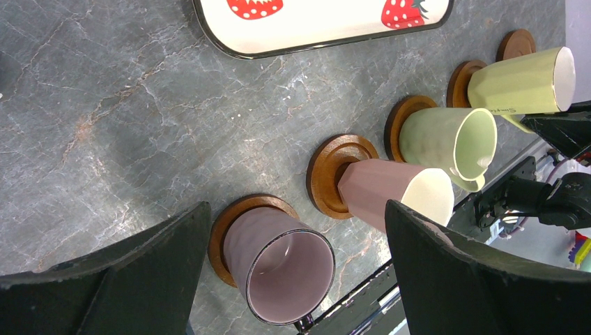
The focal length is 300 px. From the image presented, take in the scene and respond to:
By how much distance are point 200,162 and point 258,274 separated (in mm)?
138

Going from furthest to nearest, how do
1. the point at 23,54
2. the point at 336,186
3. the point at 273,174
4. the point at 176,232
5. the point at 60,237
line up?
the point at 336,186, the point at 273,174, the point at 60,237, the point at 23,54, the point at 176,232

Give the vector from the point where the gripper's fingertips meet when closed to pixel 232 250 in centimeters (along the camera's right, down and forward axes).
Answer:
(-6.2, 5.9, 13.4)

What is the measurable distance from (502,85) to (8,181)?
1.845 ft

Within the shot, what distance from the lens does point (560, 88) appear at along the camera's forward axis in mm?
388

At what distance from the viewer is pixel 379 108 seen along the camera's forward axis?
402 millimetres

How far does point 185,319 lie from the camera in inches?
4.54

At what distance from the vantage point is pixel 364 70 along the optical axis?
0.380m

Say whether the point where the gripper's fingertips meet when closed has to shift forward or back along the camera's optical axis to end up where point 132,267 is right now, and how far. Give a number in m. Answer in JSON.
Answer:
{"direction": "back", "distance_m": 0.071}

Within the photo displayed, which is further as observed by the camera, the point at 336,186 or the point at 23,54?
the point at 336,186

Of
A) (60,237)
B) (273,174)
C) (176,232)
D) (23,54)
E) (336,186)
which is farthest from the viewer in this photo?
(336,186)

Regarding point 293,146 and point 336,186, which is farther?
point 336,186

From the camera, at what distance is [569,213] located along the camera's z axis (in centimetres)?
47.2

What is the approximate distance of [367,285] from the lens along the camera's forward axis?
447 millimetres

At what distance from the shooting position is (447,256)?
0.281 feet

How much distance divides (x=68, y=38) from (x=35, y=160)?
0.100m

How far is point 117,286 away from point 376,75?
379 millimetres

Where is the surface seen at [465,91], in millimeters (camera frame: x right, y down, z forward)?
(261, -122, 472)

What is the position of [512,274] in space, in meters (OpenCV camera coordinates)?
(0.044, 0.022, 0.061)

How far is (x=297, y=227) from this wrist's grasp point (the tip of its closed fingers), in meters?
0.115

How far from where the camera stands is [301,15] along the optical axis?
12.68 inches

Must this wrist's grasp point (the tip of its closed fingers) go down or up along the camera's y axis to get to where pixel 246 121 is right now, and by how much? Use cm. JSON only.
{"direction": "up", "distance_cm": 6.7}

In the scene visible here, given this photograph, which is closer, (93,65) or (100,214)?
(93,65)

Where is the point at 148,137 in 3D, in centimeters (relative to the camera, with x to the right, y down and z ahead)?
(-13.9, -2.9, 27.4)

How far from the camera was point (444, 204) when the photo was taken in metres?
0.314

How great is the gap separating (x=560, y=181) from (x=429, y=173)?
0.387 m

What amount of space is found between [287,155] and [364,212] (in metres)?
0.107
